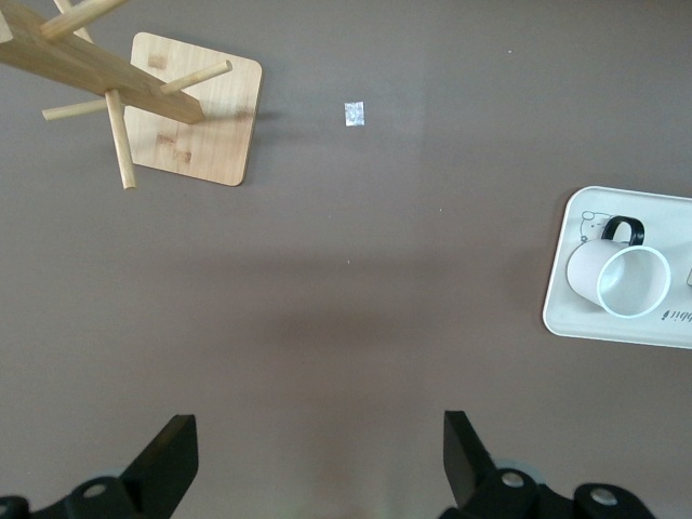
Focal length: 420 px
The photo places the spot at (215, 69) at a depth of 37.9 cm.
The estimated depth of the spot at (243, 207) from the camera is 56.4 cm.
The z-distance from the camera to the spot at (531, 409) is 64.4 cm.
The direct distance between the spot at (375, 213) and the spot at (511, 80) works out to 24.6 cm.
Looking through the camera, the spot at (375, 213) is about 57.2 cm away.
